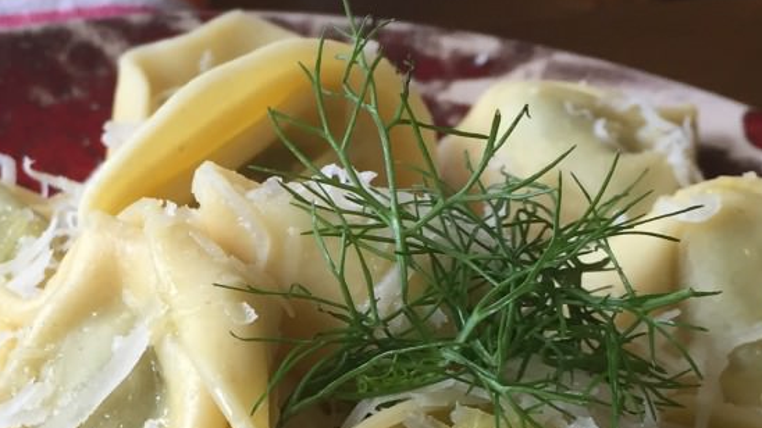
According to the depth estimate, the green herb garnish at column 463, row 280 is nine inches from the camera.
